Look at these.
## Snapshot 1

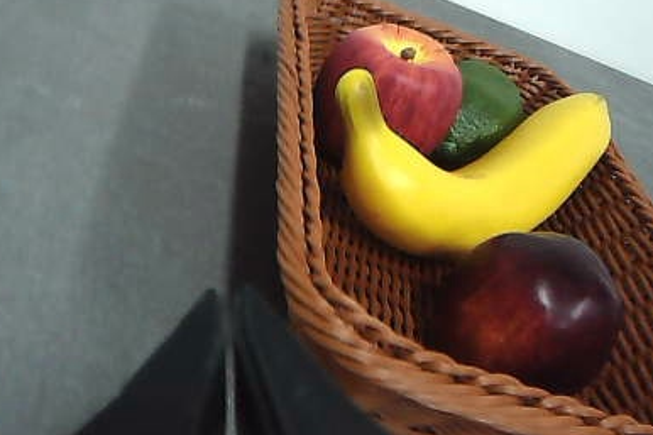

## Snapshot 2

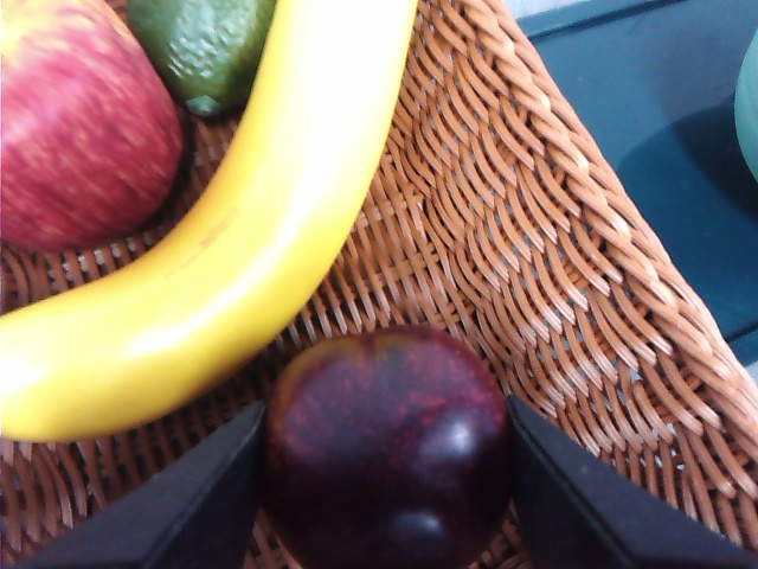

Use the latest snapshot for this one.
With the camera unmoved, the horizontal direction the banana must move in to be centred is right.
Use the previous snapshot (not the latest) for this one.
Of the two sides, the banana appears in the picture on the right.
